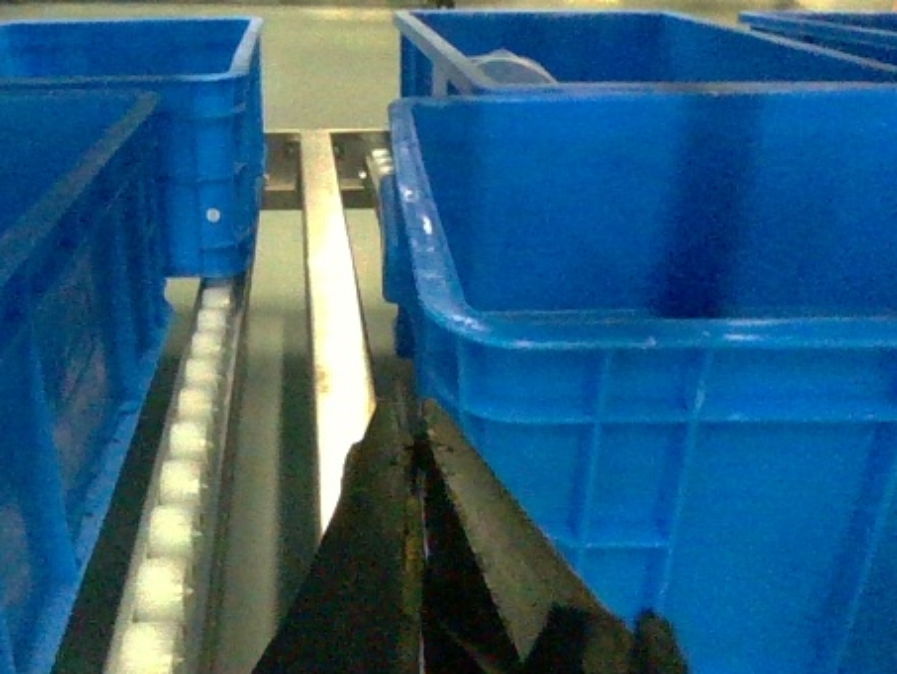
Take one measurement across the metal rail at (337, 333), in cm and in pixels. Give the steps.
Actual span ≈ 3.7 cm
Edges: (312, 334), (364, 332)
Span in pixels = √((364 − 312)² + (334 − 332)²) = 52 px
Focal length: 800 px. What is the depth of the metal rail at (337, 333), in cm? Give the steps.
Depth = focal length × actual span / span in pixels = 800 × 3.7 / 52 = 56.9 cm
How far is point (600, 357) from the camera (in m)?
0.225
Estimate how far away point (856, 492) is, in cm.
24.6
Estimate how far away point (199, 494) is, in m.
0.413
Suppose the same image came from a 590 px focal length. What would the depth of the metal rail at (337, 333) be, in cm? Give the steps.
Depth = focal length × actual span / span in pixels = 590 × 3.7 / 52 = 42.0 cm
